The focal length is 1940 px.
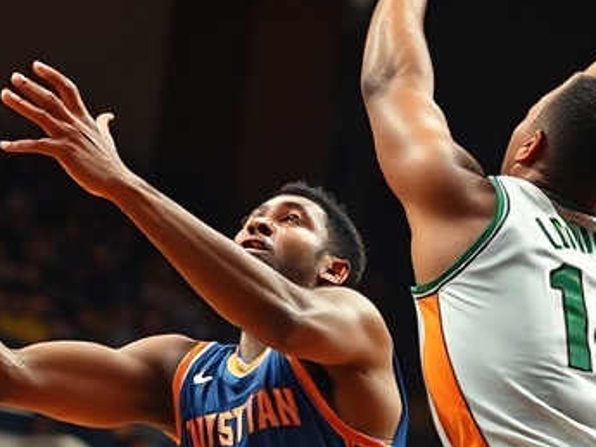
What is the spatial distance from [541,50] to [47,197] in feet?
20.6

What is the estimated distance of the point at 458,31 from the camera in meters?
23.1

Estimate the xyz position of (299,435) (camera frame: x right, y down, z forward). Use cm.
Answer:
(0, 48, 440)

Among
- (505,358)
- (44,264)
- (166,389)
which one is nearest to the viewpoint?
(505,358)

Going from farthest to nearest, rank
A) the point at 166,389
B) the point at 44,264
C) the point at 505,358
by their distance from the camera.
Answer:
the point at 44,264 > the point at 166,389 > the point at 505,358

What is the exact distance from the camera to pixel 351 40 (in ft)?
74.0

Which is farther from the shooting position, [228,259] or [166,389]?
[166,389]

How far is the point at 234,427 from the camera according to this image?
14.7 ft

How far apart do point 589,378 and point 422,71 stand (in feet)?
2.48

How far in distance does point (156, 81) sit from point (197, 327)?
12.2 ft

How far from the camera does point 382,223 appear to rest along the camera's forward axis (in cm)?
2251

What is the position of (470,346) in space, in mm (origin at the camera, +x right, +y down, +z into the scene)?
(331, 235, 3698)

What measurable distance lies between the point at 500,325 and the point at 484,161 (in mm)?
18654

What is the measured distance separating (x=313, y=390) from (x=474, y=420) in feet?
2.65

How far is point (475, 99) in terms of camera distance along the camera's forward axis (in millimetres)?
22877

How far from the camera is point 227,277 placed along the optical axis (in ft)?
12.6

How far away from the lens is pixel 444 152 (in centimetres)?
381

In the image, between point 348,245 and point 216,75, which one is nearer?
point 348,245

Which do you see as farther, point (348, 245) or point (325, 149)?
point (325, 149)

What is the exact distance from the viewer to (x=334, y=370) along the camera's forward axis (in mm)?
4390

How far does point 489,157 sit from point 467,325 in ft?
61.8

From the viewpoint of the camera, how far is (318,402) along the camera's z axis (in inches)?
174

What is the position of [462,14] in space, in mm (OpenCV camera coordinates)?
(1961, -2495, 23157)
